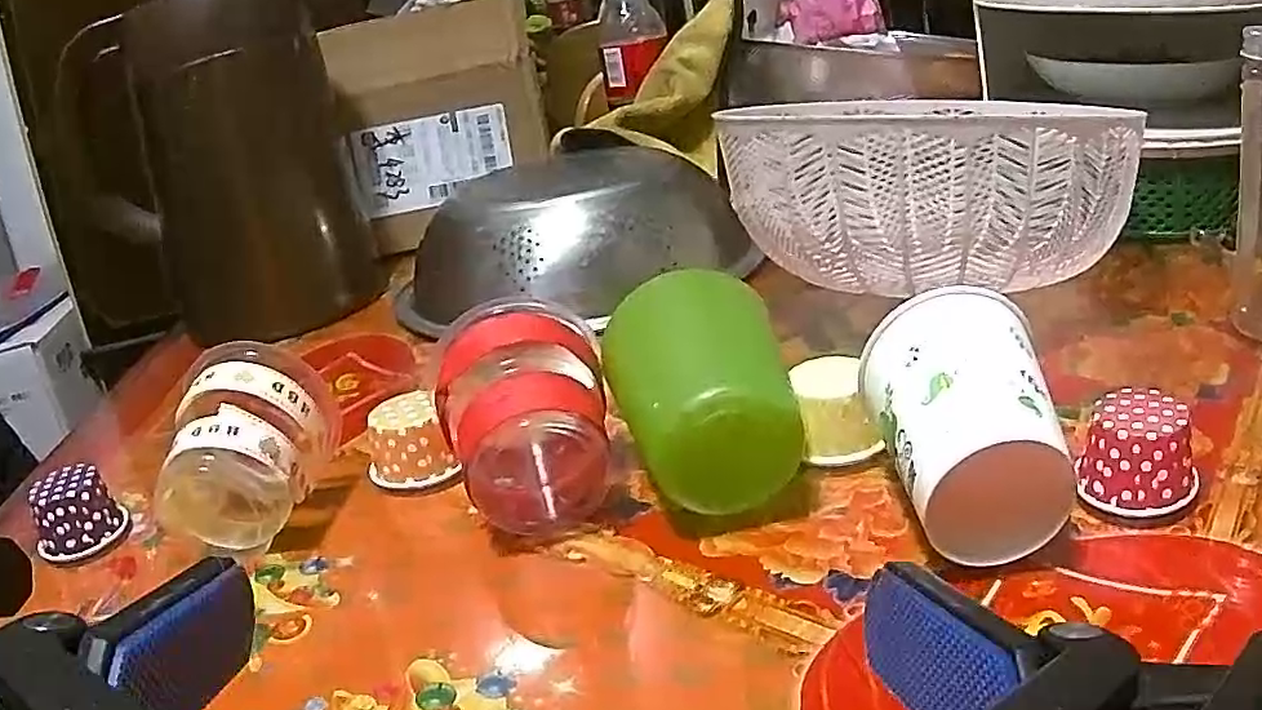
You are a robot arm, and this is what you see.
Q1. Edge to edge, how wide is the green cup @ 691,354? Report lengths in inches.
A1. Approx. 2.3 inches

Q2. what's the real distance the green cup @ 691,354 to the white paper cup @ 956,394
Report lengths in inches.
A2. Approx. 3.8 inches

